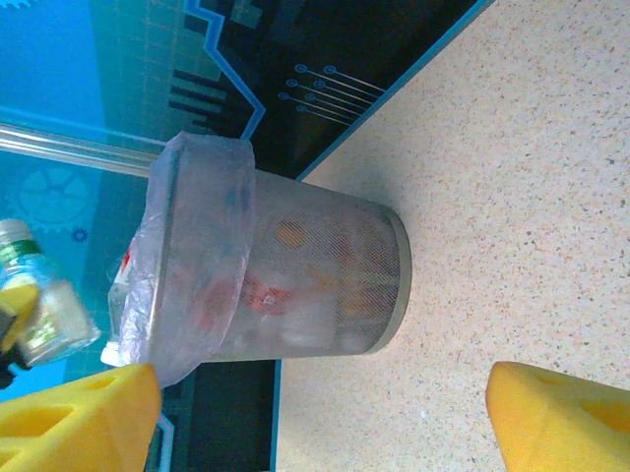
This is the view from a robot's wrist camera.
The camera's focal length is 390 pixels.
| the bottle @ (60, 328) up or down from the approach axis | down |
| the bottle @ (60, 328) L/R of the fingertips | left |
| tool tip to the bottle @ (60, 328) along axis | 24.0 centimetres |
